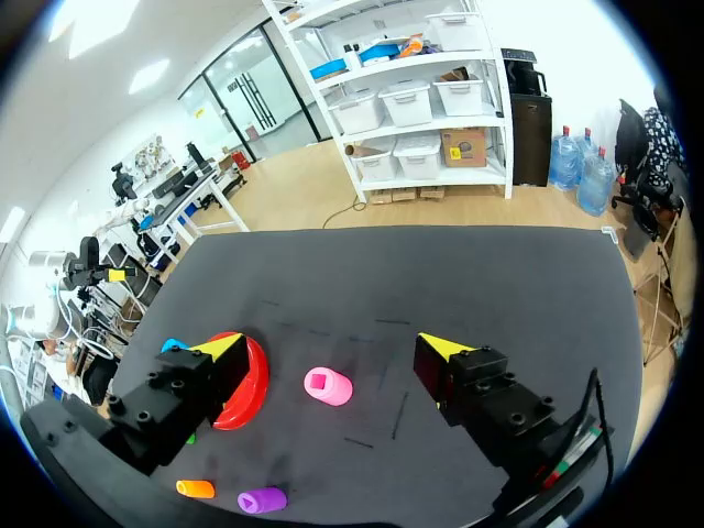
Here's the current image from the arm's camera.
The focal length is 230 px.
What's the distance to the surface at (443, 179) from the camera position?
1.338 metres.

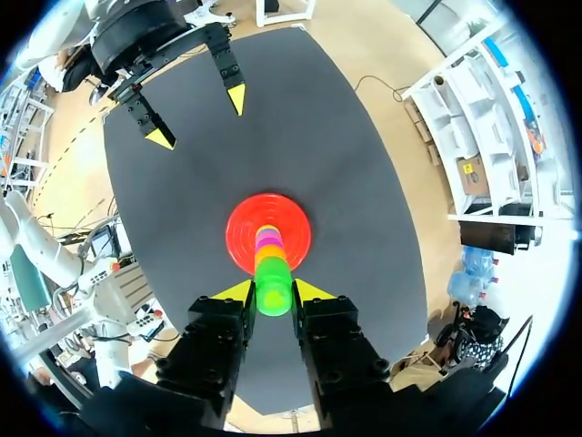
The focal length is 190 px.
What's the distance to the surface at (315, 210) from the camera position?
0.397 metres.

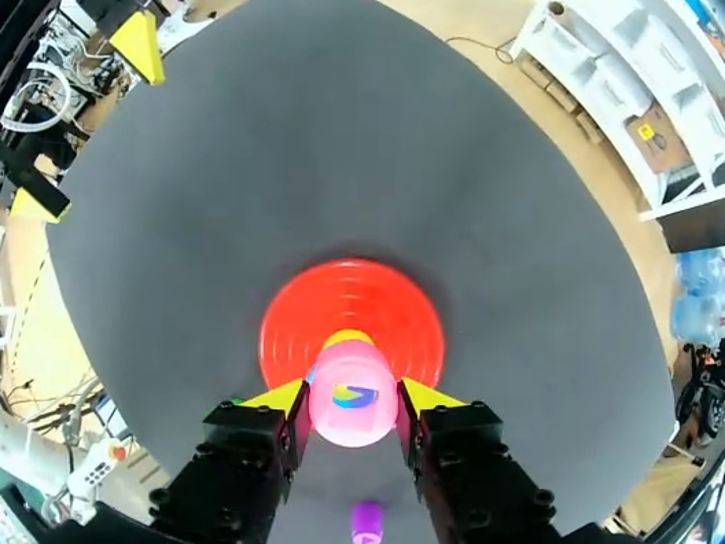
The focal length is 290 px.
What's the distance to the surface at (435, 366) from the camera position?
0.241 metres.

